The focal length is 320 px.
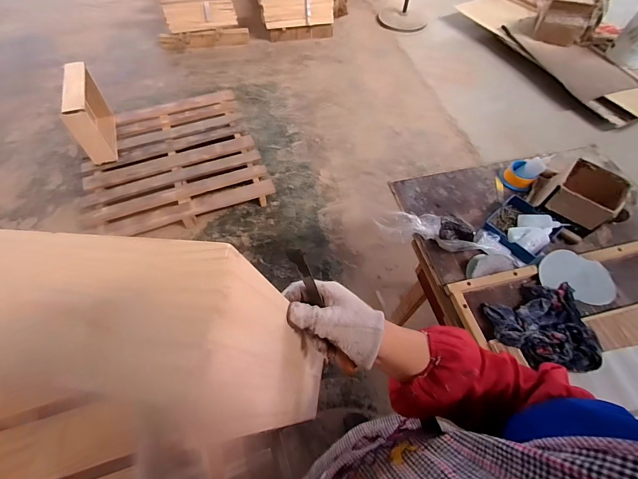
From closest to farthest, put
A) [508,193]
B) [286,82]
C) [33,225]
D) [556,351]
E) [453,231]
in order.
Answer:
1. [556,351]
2. [453,231]
3. [508,193]
4. [33,225]
5. [286,82]

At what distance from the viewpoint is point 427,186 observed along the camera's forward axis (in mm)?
931

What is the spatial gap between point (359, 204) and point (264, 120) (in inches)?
36.42

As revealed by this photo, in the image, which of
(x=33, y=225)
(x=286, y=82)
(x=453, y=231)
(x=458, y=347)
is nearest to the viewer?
(x=458, y=347)

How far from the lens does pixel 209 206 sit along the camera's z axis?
1710mm

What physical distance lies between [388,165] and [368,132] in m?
0.274

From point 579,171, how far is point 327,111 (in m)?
1.677

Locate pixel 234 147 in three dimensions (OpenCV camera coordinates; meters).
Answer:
(-0.510, -0.554, 1.905)

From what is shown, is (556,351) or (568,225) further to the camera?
(568,225)

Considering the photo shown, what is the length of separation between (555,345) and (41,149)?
2636 millimetres

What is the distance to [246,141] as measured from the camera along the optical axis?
6.340 feet

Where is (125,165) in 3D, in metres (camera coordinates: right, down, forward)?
(-1.123, -0.428, 1.817)

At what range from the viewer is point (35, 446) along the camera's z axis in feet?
1.711

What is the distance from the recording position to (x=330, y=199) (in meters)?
1.861

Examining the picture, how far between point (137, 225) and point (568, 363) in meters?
1.724

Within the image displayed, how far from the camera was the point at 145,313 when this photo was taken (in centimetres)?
19.3

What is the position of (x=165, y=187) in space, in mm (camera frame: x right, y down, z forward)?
(-846, -288, 1730)

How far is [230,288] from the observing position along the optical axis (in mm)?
204

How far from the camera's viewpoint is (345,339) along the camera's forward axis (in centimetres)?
33.2

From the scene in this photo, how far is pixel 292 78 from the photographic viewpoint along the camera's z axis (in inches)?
98.58

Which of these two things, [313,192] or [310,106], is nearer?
[313,192]

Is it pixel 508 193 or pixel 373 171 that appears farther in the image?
pixel 373 171

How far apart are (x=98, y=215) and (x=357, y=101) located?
181.8 centimetres
